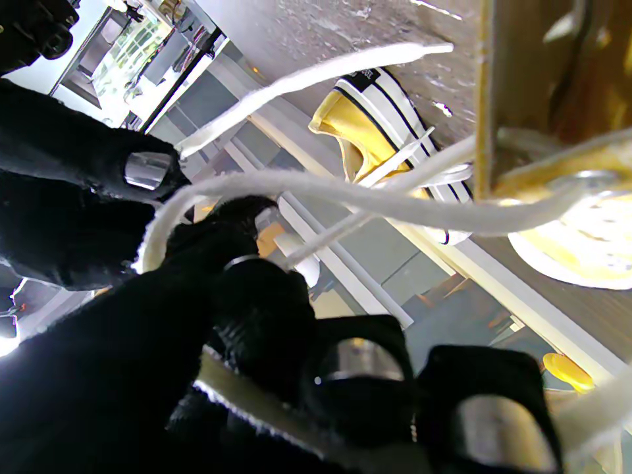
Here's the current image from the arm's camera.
Which is closer to the camera if you compare the surface at <98, 329> and the surface at <609, 364>?

The surface at <98, 329>

Which is closer to the camera if you compare the surface at <385, 95> and the surface at <324, 377>?

The surface at <324, 377>

What depth does the camera see the surface at <545, 438> at?

2.4 inches

Work out how far the surface at <540, 451> is from the camera's viewpoint.

2.3 inches

What depth would a depth sensor at the camera report for the surface at <491, 421>?

2.4 inches

